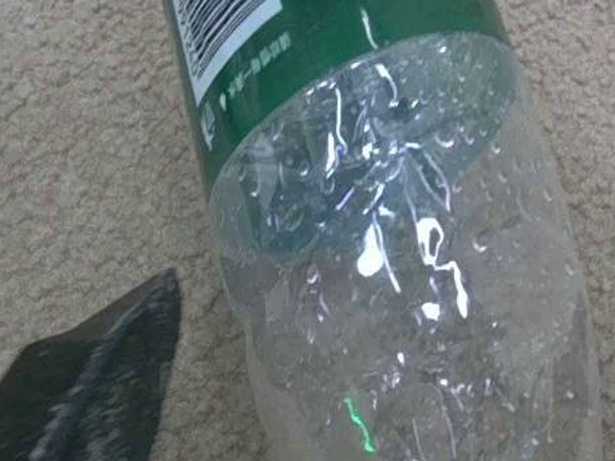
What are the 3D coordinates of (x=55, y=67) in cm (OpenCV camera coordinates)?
(-6.7, -3.2, 18.4)

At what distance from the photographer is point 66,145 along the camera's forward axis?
0.174m

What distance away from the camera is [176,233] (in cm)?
16.1

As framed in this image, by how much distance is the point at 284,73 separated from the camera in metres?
0.100

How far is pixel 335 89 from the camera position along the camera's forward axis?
9.8 centimetres

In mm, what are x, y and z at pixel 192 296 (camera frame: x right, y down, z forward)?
(-26, 12, 154)

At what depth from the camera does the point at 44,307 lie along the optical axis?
0.156 m

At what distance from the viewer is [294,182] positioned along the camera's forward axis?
3.90 inches

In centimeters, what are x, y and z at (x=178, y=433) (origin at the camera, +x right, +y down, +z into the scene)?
(-2.7, 3.3, 14.2)

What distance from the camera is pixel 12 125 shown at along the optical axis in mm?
178

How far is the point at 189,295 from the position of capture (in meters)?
0.154

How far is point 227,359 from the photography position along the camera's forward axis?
14.7 cm
